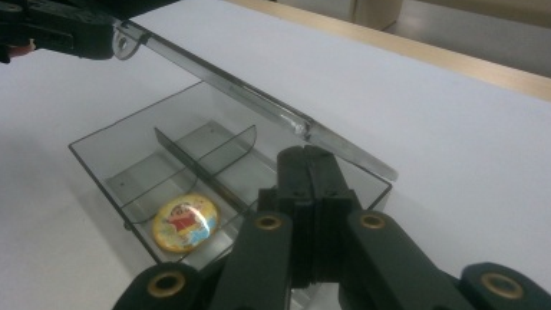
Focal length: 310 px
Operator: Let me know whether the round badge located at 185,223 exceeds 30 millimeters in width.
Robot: Yep
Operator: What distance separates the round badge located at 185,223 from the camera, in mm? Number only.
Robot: 211
